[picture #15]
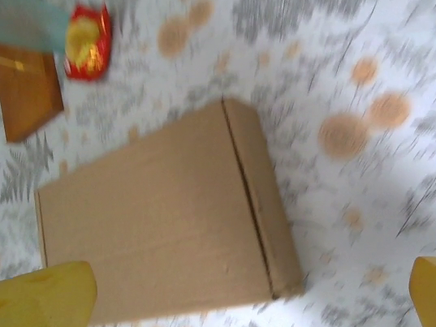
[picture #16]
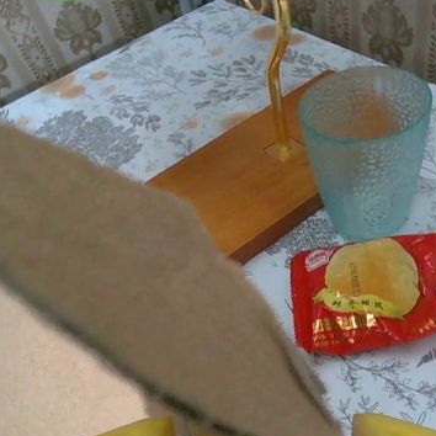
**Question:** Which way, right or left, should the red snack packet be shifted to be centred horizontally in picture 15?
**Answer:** right

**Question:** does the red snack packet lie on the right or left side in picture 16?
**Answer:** right

